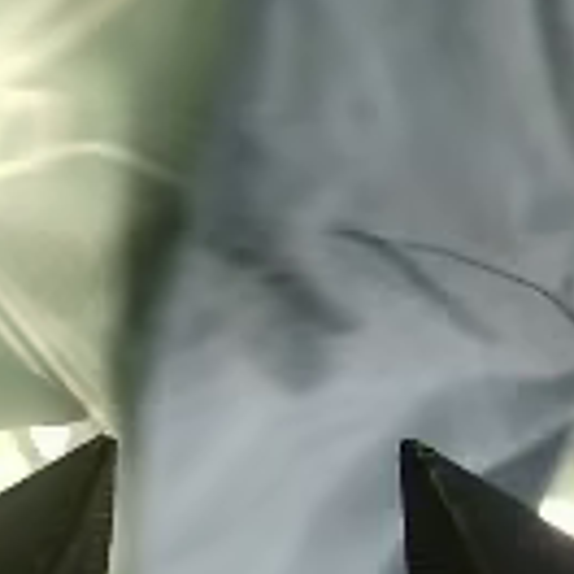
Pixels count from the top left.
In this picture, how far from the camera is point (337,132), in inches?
7.1 inches.
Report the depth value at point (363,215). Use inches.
Its depth is about 7.8 inches.
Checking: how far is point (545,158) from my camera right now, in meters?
The depth is 0.225 meters.
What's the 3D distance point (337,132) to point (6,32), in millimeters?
About 58 millimeters apart.
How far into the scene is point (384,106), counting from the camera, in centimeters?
18.0 centimeters from the camera.
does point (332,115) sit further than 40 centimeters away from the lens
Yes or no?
No
